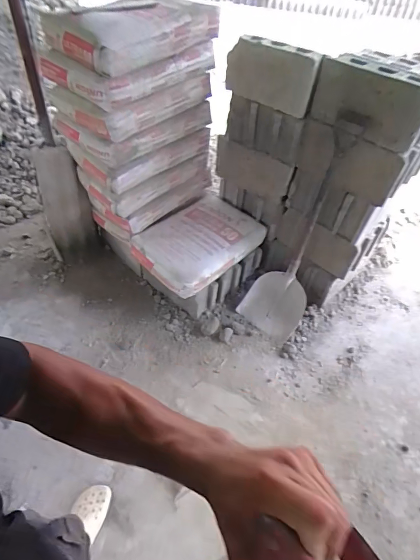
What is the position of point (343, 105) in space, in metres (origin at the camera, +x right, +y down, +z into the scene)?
(0.472, -0.614, 1.310)

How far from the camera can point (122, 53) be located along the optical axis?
1.201 metres

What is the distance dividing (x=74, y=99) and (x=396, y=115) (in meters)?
1.100

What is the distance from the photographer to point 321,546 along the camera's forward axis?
0.226 meters

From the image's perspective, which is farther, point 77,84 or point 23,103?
point 23,103

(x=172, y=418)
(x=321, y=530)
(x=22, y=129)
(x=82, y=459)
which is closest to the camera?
(x=321, y=530)

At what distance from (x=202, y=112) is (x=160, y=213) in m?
0.466

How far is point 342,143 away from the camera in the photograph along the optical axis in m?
1.397

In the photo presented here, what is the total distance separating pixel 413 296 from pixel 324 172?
0.888 metres

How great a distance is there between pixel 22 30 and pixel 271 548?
1.662 m

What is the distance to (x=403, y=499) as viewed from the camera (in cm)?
127.9

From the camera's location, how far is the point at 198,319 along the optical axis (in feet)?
5.690

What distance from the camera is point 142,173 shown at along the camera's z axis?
1528 mm

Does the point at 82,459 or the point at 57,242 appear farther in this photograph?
the point at 57,242

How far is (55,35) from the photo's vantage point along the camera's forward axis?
1.188 metres

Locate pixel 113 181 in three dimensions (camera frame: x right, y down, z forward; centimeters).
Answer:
(-37.3, -37.9, 143.1)

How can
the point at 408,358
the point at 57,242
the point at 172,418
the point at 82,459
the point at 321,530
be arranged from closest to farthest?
the point at 321,530, the point at 172,418, the point at 82,459, the point at 408,358, the point at 57,242

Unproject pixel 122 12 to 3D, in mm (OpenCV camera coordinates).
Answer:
(-288, -878, 1219)

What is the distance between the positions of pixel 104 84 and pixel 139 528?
1436 mm

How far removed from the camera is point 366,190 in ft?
4.678

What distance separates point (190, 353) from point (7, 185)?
154.0 centimetres

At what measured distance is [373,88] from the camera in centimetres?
121.0

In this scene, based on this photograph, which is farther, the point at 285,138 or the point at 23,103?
the point at 23,103
